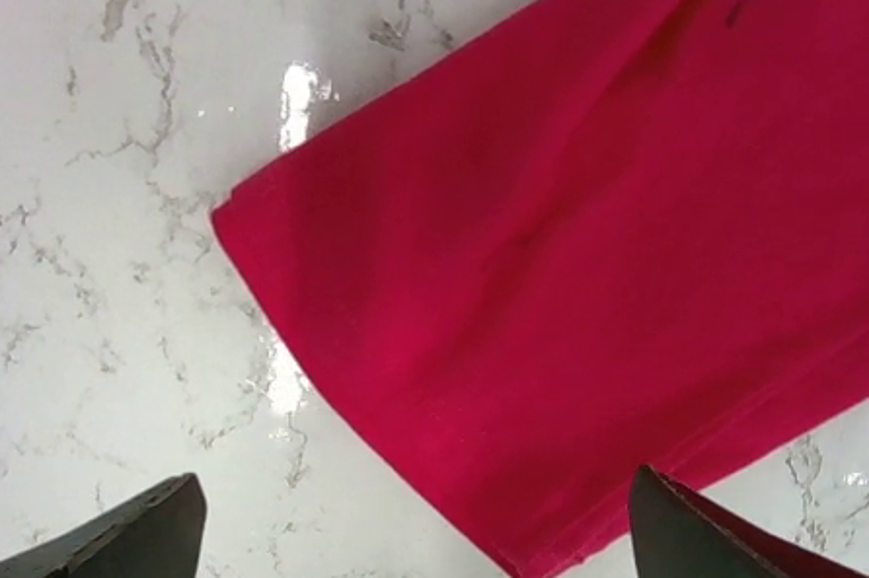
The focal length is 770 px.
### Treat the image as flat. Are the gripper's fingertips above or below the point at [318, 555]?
above

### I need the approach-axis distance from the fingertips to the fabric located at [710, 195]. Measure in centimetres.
9.8 cm

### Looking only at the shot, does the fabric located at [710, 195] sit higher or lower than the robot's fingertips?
higher

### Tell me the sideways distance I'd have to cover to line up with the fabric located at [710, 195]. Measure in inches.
3.3 in to the right

